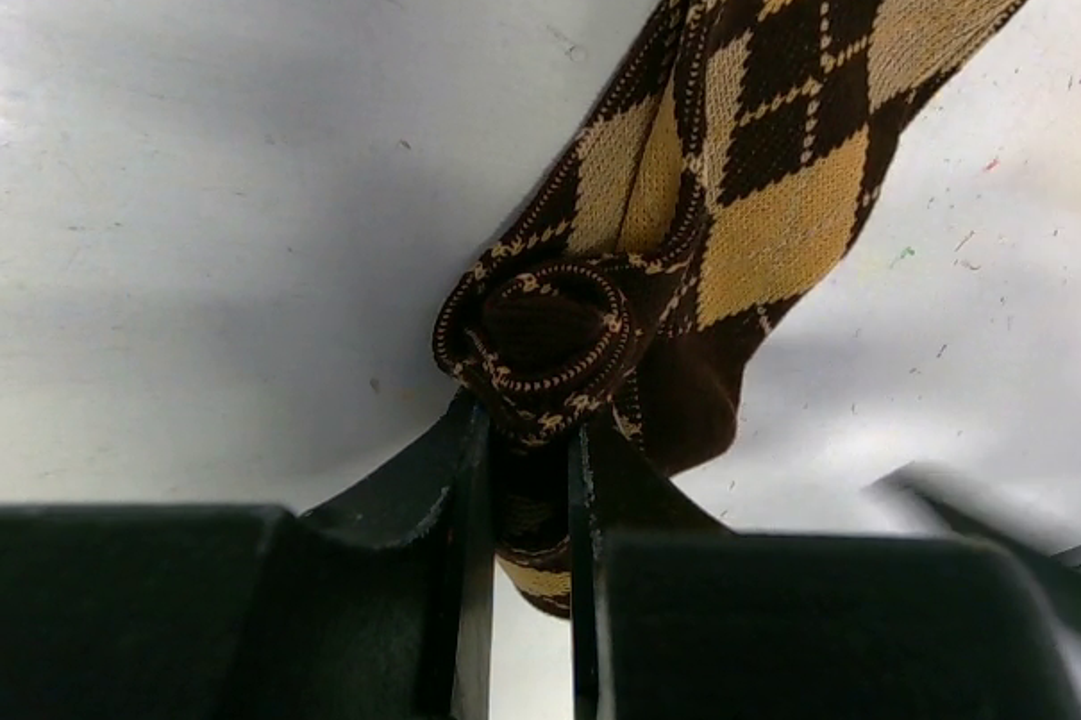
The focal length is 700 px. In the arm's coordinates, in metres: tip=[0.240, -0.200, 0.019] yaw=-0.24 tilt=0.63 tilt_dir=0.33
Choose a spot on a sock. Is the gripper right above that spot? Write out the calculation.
Sock: pixel (720, 175)
Spot straight below the gripper: (509, 354)
Gap right in the image ≈ 0.046 m
Gap up in the image ≈ 0.038 m
Image right, in the arm's axes = (cos(yaw), sin(yaw)) = (cos(-0.24), sin(-0.24)) = (0.971, -0.238)
Image up, in the arm's axes = (-sin(yaw), cos(yaw)) = (0.238, 0.971)
Move = gap right * image right + gap up * image up = 0.046 * (0.971, -0.238) + 0.038 * (0.238, 0.971) = (0.054, 0.026) m
New position = tip + move = (0.240, -0.200) + (0.054, 0.026) = (0.294, -0.174) m
Distance to move = sqrt(0.054^2 + 0.026^2) = 0.060 m
Lined up (within 0.02 m)? 0.060 >= 0.02, so no
